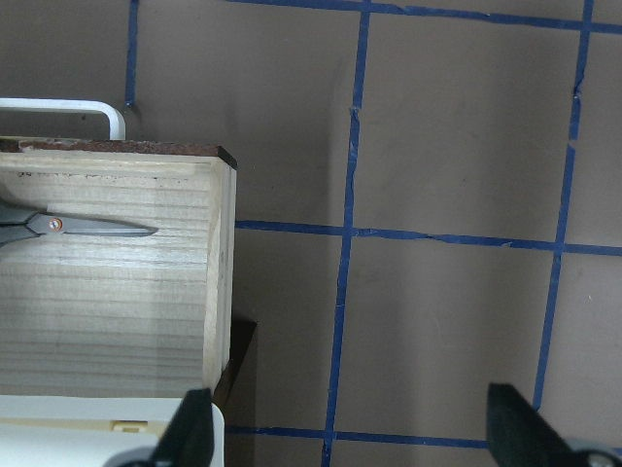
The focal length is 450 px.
depth check: the spot at (138, 271) vs the spot at (483, 310), which is farther
Options: the spot at (138, 271) | the spot at (483, 310)
Answer: the spot at (483, 310)
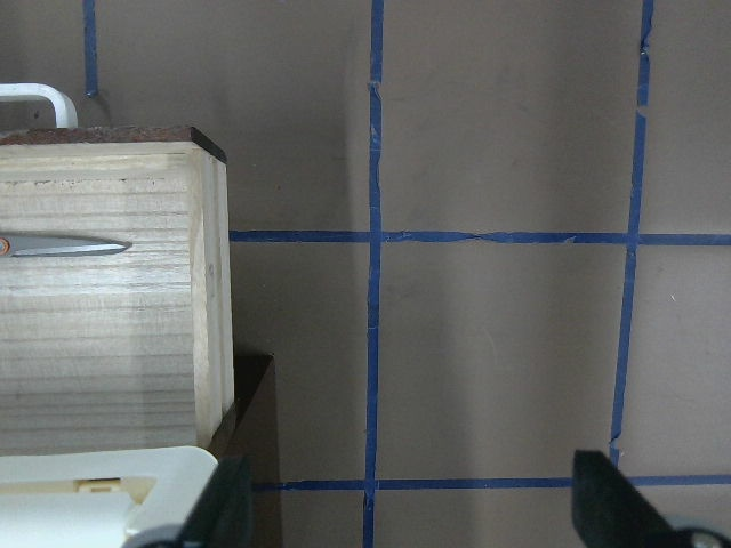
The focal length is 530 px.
depth check: the spot at (295, 153) vs the spot at (160, 220), which is farther
Options: the spot at (160, 220) | the spot at (295, 153)
Answer: the spot at (295, 153)
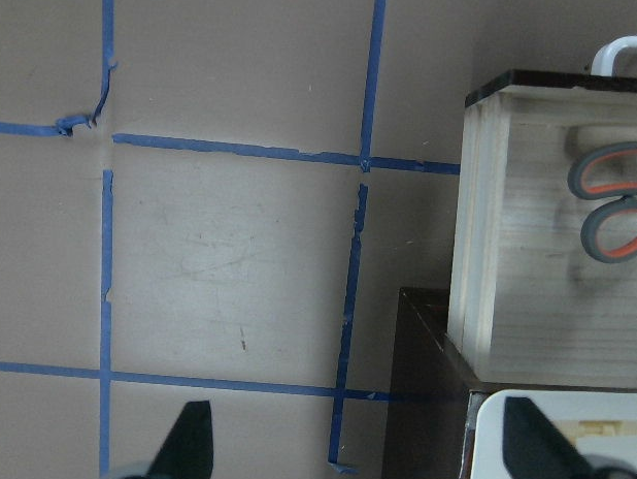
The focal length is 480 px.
depth check: the spot at (103, 70) vs the spot at (588, 196), which is farther
Options: the spot at (103, 70) | the spot at (588, 196)
Answer: the spot at (103, 70)
